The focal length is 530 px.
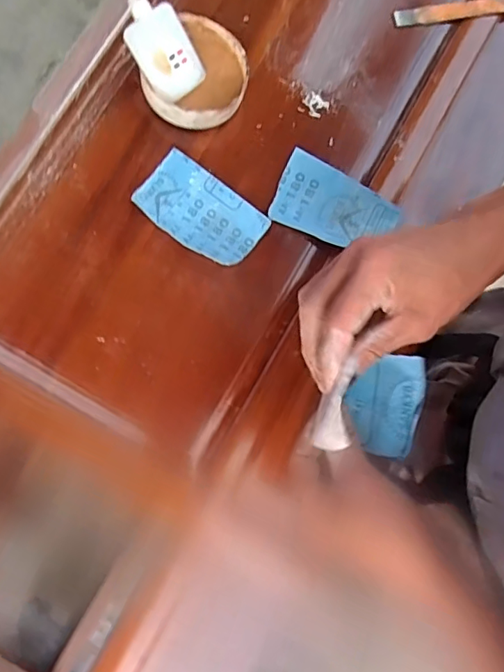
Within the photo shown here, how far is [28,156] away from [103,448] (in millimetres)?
275

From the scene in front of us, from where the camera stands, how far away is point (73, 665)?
127.6 cm

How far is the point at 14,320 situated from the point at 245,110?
0.293 metres

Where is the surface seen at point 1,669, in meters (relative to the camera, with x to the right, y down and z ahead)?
(-0.572, 0.760, 1.220)

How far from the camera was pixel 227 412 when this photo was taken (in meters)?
0.472

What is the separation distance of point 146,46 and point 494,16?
1.205ft

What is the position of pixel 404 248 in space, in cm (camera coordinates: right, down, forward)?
(9.6, -5.5, 33.8)

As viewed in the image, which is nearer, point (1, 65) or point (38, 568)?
point (38, 568)

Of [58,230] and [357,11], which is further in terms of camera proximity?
[357,11]

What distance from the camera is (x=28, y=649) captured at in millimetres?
1290

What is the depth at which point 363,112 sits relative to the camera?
0.521 m

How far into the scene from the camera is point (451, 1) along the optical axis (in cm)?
54.9

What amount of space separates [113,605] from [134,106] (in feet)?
3.974

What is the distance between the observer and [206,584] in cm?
45.2

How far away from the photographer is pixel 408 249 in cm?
33.7

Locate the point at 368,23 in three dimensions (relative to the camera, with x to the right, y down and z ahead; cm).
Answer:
(12.1, -32.5, 54.5)

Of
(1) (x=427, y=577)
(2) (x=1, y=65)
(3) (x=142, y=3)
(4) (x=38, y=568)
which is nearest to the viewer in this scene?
(1) (x=427, y=577)

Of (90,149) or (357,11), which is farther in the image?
(357,11)

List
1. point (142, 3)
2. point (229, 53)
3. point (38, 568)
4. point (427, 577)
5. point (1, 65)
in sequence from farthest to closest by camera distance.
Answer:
point (1, 65)
point (38, 568)
point (229, 53)
point (142, 3)
point (427, 577)

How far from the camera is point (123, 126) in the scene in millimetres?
497

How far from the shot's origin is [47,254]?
0.472 metres

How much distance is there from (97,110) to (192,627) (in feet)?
1.556

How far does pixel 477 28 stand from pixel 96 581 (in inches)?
55.20
